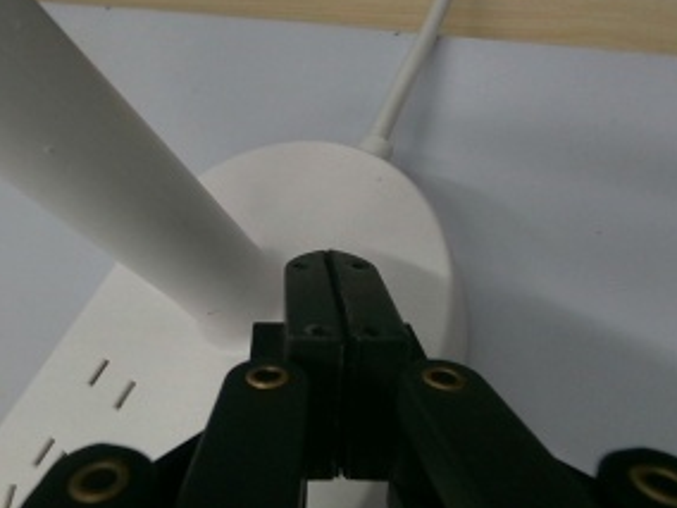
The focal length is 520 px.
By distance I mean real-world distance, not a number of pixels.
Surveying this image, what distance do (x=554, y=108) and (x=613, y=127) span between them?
0.058 ft

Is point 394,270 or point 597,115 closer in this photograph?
point 394,270

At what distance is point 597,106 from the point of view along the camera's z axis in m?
0.16

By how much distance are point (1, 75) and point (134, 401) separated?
0.09m

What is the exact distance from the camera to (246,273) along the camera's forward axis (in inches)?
4.42

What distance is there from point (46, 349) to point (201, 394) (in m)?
0.10

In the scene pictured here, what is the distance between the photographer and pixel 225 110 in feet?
0.71

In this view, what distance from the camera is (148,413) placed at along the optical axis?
123mm

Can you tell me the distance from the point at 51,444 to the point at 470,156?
0.15 metres

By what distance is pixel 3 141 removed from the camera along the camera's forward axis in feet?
0.21

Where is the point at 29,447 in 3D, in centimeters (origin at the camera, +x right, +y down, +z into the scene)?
(-8.3, 5.2, 13.0)

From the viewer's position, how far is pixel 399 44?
201mm

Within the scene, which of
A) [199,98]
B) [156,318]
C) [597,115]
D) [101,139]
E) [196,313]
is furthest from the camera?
[199,98]

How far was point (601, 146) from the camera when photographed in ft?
0.50

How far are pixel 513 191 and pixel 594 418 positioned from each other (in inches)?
2.52

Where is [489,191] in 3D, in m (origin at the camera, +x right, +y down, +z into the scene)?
(0.044, -0.018, 0.158)

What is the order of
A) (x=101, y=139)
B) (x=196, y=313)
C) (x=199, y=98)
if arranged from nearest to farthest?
(x=101, y=139)
(x=196, y=313)
(x=199, y=98)

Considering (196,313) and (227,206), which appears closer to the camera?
(196,313)

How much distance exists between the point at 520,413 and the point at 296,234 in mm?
69

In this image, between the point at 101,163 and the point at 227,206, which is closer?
the point at 101,163

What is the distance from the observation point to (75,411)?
13.1 cm

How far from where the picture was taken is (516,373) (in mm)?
132

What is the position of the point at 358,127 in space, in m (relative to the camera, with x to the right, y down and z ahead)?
(0.007, -0.045, 0.187)
